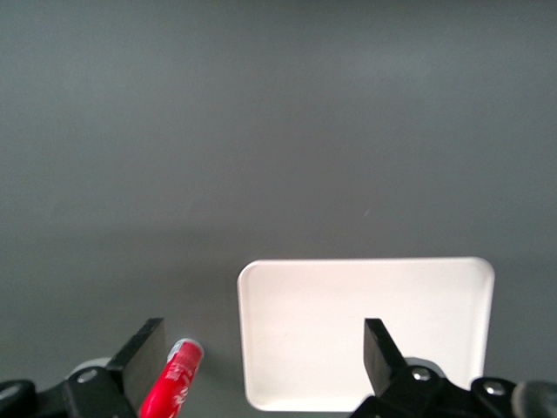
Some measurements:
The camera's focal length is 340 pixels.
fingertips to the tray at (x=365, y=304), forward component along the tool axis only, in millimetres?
Around 350 mm.
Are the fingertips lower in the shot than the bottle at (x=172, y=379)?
No.
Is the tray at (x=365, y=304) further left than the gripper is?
No.
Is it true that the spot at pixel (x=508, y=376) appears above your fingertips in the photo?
No.
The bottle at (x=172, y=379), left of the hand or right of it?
Left.
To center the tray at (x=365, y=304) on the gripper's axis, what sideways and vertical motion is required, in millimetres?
137 mm to the right, 140 mm down.
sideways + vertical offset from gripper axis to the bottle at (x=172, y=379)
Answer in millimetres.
145 mm to the left, 222 mm down.
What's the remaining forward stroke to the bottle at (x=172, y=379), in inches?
Around 11.1 in.
